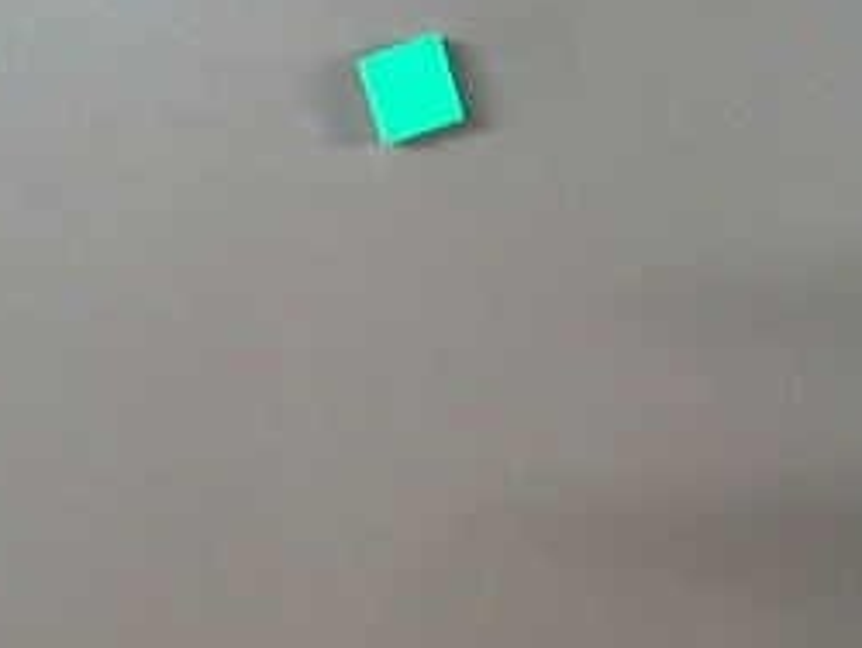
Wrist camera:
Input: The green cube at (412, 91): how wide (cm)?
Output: approx. 3.5 centimetres
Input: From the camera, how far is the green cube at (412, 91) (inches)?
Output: approx. 21.5 inches
